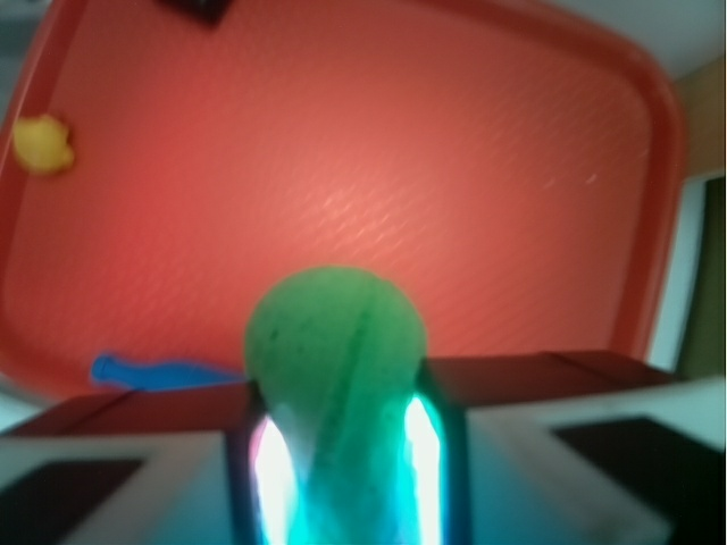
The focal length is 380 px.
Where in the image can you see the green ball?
[335, 348]

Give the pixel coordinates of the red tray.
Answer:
(341, 170)

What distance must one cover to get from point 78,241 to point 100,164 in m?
0.050

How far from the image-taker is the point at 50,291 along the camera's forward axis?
222mm

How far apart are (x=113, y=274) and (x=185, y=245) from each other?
4.8cm

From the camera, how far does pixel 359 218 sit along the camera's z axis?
233 millimetres

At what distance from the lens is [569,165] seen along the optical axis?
0.239 metres

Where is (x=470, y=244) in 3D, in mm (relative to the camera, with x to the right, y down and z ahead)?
(79, -21, 236)

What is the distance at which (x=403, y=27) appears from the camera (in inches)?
9.24

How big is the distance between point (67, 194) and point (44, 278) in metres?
0.054

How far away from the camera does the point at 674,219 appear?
0.740ft

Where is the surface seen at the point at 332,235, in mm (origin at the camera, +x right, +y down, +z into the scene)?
(-8, -26, 232)

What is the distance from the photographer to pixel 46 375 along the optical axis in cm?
21.0

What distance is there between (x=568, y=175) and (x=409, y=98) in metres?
0.116

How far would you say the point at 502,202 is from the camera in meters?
0.237

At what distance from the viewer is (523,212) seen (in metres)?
0.237
